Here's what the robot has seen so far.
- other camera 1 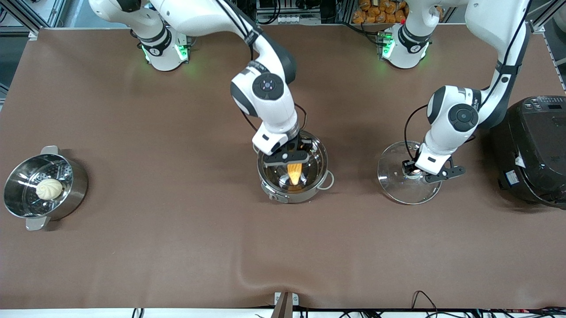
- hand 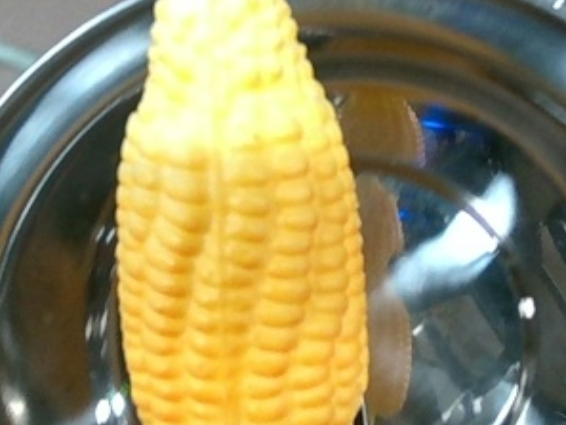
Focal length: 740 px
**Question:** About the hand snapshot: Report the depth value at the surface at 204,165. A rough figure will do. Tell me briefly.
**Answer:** Estimated at 110 mm.

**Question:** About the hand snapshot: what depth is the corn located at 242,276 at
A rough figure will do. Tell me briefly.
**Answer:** I'd say 116 mm.

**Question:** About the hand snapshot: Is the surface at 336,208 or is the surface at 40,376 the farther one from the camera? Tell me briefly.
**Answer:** The more distant is the surface at 40,376.

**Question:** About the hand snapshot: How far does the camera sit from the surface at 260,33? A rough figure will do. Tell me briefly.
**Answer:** I'd estimate 112 mm.

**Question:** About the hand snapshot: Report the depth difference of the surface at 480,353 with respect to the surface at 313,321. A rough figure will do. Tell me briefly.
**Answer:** About 129 mm further away.

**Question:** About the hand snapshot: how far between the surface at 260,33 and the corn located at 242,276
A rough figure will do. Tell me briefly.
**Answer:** Around 38 mm.

